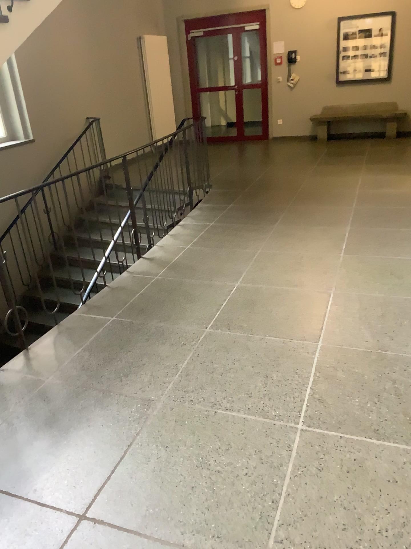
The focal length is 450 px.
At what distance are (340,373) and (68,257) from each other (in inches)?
74.5

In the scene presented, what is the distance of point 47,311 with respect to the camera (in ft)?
9.71

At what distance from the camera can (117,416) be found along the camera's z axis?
86.0 inches

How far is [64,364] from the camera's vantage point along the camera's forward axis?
2.61 m

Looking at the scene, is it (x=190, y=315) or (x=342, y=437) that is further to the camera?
(x=190, y=315)

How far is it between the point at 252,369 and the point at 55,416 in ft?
3.37

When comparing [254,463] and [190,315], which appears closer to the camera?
[254,463]

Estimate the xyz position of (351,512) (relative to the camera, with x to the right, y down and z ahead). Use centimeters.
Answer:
(52, 87, 162)

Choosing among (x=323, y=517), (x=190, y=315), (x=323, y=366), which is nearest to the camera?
(x=323, y=517)

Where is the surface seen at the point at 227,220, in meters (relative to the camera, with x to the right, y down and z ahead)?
(0.24, -0.50, 4.79)

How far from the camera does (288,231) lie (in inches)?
172

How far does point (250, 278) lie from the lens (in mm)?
3471

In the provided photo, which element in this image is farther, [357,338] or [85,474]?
[357,338]

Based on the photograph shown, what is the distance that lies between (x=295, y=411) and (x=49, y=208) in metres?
1.99

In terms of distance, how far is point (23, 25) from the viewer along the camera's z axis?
360cm

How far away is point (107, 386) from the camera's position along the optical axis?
2408 mm

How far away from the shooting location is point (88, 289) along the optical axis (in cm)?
330

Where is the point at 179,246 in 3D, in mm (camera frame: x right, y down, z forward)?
(-230, -203, 4219)

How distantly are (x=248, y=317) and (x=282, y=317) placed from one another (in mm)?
219

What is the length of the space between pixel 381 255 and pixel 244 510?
8.42 ft

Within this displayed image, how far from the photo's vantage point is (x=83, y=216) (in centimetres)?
350

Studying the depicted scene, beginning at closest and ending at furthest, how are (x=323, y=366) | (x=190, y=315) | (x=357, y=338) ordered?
(x=323, y=366)
(x=357, y=338)
(x=190, y=315)

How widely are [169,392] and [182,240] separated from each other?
2.24 metres
